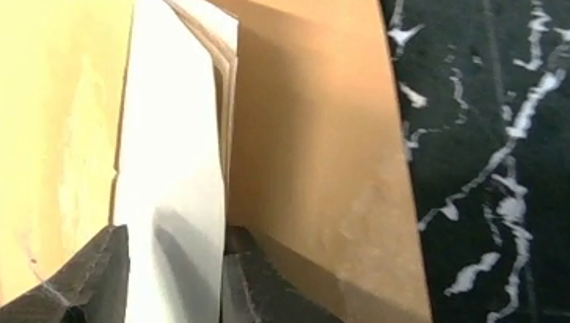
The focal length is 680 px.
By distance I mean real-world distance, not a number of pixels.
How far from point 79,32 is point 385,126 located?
3.48 inches

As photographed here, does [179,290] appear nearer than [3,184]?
Yes

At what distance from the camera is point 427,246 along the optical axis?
12.6 centimetres

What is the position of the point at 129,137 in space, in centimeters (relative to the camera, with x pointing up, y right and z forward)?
(0.6, -3.9, 16.7)

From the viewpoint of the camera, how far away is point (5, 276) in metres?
0.22

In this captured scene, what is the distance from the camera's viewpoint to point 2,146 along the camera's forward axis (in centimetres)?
20.7

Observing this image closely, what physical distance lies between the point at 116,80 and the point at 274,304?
0.09m

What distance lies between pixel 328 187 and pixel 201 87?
1.36 inches

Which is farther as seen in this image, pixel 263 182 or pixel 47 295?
pixel 263 182

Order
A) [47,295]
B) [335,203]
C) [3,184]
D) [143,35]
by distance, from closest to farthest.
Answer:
[47,295] < [335,203] < [143,35] < [3,184]

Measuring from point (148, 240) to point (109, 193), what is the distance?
0.02m

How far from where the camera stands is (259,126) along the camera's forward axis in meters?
0.14

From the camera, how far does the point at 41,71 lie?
0.606 feet

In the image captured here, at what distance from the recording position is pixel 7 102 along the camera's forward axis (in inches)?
7.85

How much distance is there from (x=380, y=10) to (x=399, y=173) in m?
0.03

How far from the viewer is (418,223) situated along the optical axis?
126 mm

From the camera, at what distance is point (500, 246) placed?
0.12 metres

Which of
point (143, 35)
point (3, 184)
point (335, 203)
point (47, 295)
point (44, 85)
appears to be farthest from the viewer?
point (3, 184)

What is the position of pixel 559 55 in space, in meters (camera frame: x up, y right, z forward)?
(0.016, 0.040, 0.106)

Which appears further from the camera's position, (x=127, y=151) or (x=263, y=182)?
(x=127, y=151)

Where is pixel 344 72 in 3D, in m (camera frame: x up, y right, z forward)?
(0.016, 0.010, 0.127)

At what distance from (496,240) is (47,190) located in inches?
5.14

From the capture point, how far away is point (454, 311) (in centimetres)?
12.5
